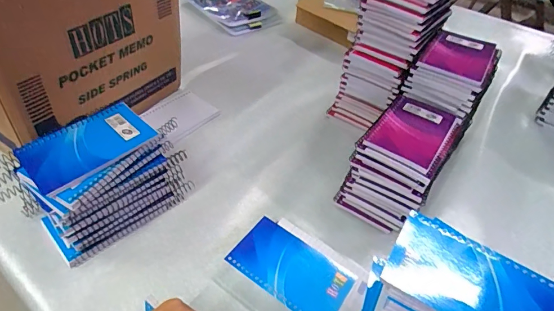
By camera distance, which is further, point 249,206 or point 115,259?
point 249,206

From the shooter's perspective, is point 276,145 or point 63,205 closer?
point 63,205

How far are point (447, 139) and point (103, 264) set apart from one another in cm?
45.1

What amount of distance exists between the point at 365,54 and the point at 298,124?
158mm

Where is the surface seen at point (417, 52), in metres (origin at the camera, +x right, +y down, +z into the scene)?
(0.198, -0.147, 0.531)

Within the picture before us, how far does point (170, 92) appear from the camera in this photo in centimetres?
65.5

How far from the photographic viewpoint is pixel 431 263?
30.3cm

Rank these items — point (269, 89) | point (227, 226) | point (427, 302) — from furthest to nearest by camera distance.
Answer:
point (269, 89), point (227, 226), point (427, 302)

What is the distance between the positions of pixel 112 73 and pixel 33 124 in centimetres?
12.8

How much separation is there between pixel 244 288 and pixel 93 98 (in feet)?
1.118

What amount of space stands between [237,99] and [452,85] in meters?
0.356

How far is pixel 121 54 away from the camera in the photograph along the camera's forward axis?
0.516 meters

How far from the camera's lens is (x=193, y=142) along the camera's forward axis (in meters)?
0.579

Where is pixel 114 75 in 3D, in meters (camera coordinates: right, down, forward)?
(-0.241, -0.118, 0.521)

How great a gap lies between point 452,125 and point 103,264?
47.7 cm

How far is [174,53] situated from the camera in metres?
0.620

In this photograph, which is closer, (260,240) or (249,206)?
(260,240)

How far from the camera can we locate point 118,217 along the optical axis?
425mm

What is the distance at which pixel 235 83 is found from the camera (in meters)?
0.726

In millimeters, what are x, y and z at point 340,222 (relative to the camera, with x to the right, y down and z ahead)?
(85, 91, 506)

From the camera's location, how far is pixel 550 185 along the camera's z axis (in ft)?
2.019

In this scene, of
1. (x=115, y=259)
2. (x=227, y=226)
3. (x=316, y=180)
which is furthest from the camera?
(x=316, y=180)

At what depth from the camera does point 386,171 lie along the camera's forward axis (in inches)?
18.43
